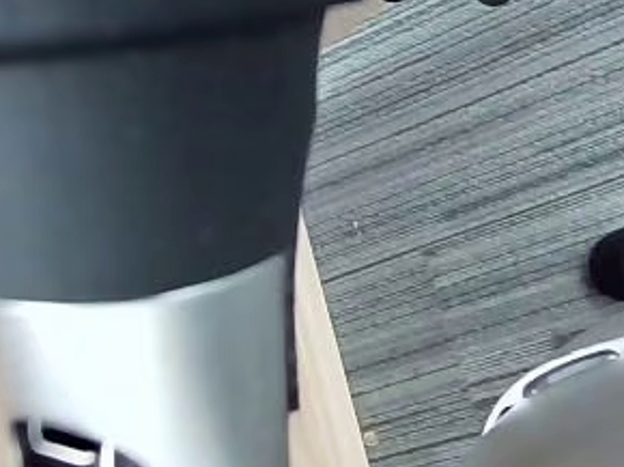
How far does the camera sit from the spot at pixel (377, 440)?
66.0 centimeters
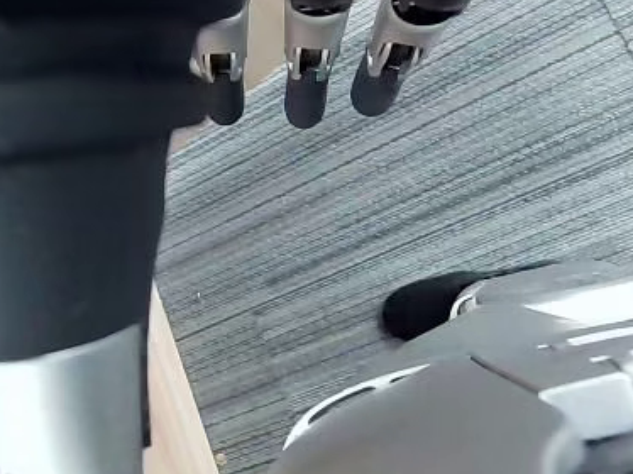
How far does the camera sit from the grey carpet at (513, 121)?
59.3 centimeters
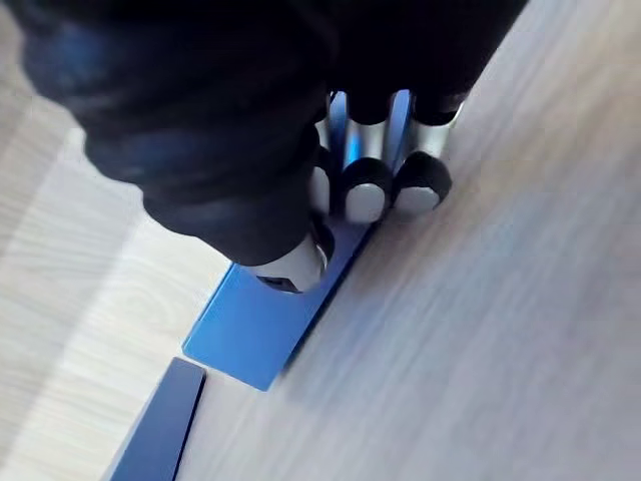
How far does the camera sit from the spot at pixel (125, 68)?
3.9 centimeters
